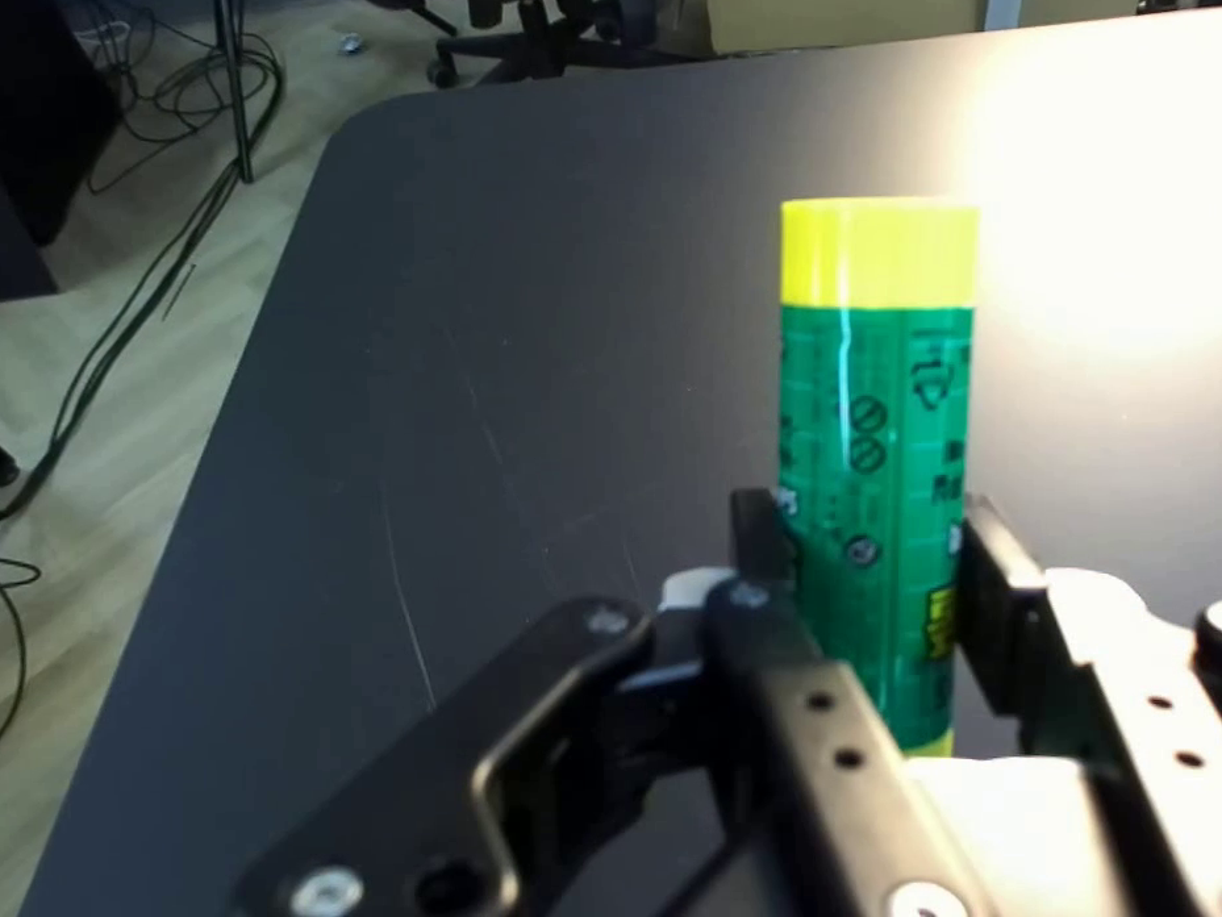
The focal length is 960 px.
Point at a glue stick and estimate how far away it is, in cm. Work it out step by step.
Position in the image: (876, 378)
Edge pixels: (777, 471), (965, 478)
Size in pixels = √((965 − 777)² + (478 − 471)²) = 188 px
Physical size ≈ 2.9 cm
Depth = focal length × physical size ÷ size in pixels = 960 × 2.9 ÷ 188 = 14.8 cm
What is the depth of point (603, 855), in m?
0.366
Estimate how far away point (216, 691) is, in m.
0.431
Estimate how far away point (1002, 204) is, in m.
0.558
